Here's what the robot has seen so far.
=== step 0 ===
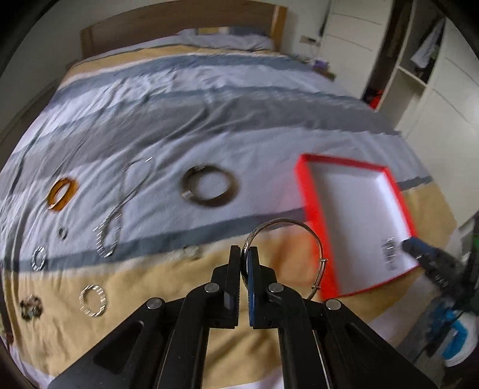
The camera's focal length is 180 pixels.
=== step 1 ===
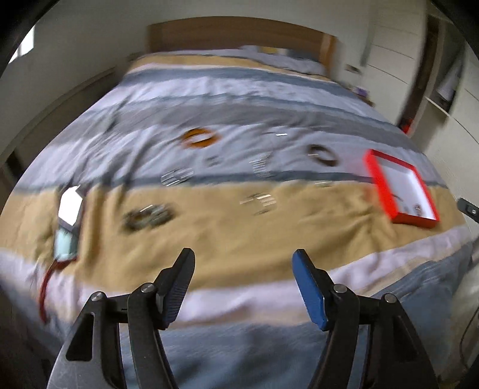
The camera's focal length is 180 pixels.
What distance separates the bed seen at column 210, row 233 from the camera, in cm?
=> 24.4
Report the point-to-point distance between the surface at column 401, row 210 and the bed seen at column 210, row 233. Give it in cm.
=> 42.7
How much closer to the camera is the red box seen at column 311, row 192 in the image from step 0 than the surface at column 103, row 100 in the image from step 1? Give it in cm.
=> 36.3
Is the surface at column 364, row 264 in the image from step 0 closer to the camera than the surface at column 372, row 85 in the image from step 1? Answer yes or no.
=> yes
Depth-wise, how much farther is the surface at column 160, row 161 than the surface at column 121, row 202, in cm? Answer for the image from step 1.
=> 6.6
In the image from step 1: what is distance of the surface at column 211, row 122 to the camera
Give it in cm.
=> 44.5
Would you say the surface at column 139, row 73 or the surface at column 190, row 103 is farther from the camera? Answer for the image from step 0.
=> surface at column 139, row 73
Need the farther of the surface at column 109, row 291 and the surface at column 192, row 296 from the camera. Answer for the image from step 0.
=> surface at column 109, row 291
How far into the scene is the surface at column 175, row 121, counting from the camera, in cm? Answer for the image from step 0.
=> 34.5
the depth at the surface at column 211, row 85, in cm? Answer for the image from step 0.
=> 48.5
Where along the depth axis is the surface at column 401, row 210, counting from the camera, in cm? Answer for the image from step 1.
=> 31.7
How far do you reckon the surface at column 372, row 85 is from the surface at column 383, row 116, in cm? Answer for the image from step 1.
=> 119.7
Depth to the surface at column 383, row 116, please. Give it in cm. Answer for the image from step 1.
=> 75.5
